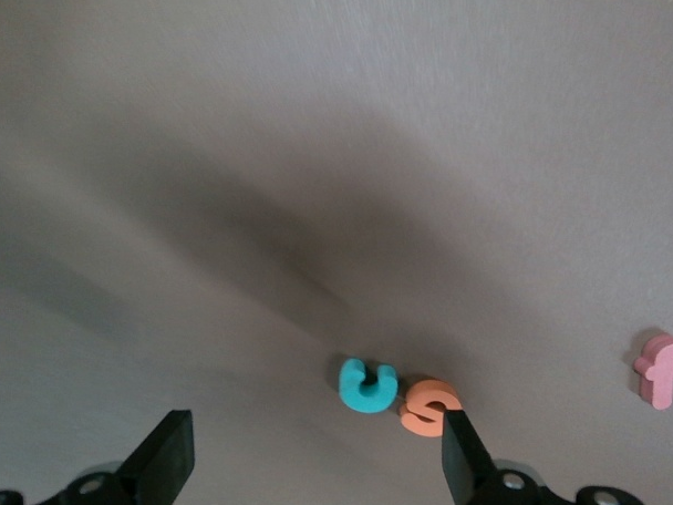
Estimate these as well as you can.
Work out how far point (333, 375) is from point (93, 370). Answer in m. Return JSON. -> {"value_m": 0.107}
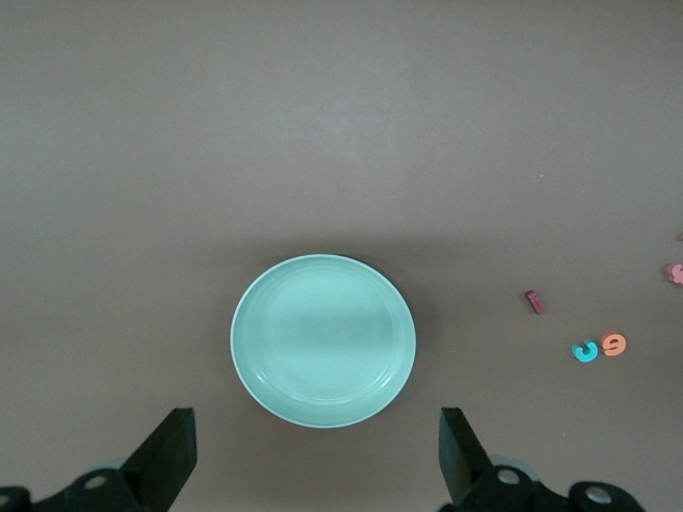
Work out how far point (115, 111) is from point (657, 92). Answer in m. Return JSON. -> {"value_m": 0.550}
